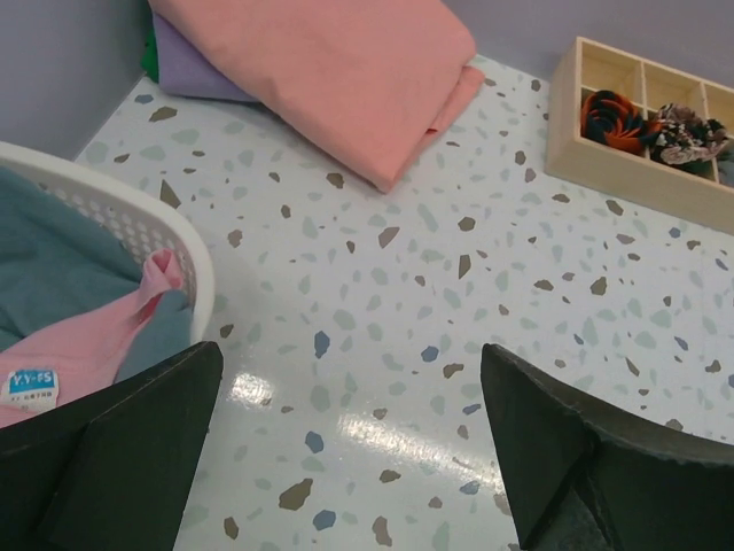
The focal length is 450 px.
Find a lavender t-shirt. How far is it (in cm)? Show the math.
Location: (189, 69)
Opposite edges: (172, 94), (205, 57)
Span in pixels = √((205 - 172)² + (94 - 57)²) = 50 px
Actual span ≈ 4.7 cm
Distance from the camera = focal length × actual span / span in pixels = 450 × 4.7 / 50 = 42.3 cm
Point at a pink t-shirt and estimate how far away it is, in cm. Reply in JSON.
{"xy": [80, 346], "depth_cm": 26.9}
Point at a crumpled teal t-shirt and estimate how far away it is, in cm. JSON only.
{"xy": [46, 264], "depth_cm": 29.8}
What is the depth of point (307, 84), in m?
0.389
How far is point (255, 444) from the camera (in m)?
0.314
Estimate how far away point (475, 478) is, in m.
0.332
